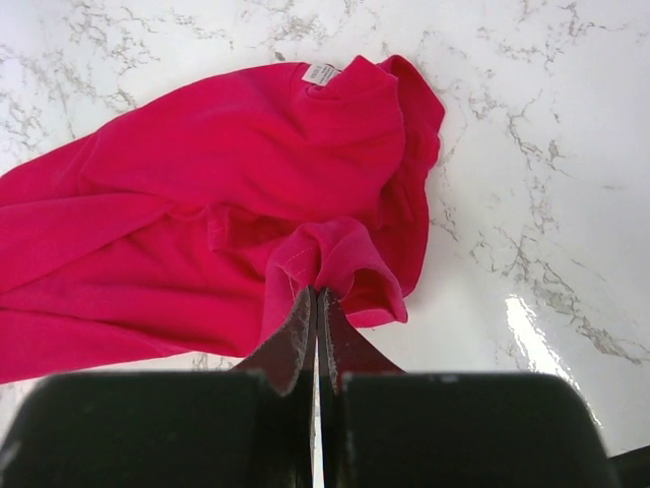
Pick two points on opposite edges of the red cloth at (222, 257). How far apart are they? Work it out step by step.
Real span: about 21.5 cm
Edges: (203, 80), (233, 354)
Apparent span = sqrt((233 - 203)^2 + (354 - 80)^2) = 276 px
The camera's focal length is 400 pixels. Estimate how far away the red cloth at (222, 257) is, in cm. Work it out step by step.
Distance = focal length * real span / apparent span = 400 * 21.5 / 276 = 31.2 cm
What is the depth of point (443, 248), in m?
0.267
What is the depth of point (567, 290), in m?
0.238
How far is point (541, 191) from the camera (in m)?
0.250
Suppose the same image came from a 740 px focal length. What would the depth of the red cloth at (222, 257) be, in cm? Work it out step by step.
Distance = focal length * real span / apparent span = 740 * 21.5 / 276 = 57.6 cm
